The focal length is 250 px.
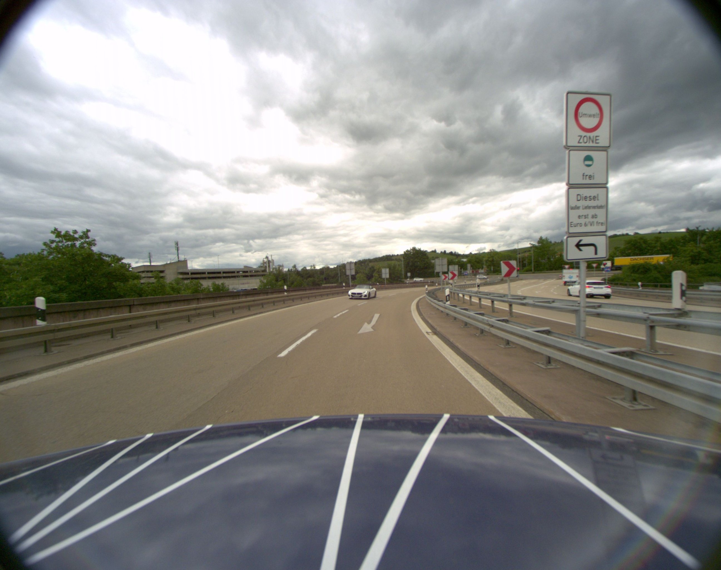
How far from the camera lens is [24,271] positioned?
15.5 metres

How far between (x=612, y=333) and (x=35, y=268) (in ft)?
86.6

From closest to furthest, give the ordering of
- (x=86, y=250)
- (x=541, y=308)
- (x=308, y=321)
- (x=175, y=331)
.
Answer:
(x=541, y=308) < (x=175, y=331) < (x=308, y=321) < (x=86, y=250)

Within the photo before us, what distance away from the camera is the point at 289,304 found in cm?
1755

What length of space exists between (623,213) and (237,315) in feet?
43.6

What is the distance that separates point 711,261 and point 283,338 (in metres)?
81.5

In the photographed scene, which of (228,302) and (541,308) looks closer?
(541,308)

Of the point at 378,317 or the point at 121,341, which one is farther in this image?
the point at 378,317

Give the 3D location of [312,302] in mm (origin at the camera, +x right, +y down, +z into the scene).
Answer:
(-3827, 1092, 19542)

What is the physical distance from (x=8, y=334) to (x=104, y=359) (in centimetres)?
197

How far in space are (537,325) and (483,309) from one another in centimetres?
395

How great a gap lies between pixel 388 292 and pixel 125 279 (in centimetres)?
2530

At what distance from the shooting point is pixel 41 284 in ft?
43.7

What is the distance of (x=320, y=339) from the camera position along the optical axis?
754cm

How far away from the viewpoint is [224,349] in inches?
256

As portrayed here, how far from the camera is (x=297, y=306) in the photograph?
1710 centimetres

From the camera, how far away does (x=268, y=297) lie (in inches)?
664

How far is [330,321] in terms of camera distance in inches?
434

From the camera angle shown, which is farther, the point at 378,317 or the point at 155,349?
the point at 378,317

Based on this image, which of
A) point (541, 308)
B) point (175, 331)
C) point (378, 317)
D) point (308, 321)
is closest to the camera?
point (541, 308)

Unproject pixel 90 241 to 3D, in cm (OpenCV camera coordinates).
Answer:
(-1861, -317, 1738)

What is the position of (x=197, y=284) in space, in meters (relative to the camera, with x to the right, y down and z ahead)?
(-38.72, -0.74, 59.72)

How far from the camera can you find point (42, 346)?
5.00 metres
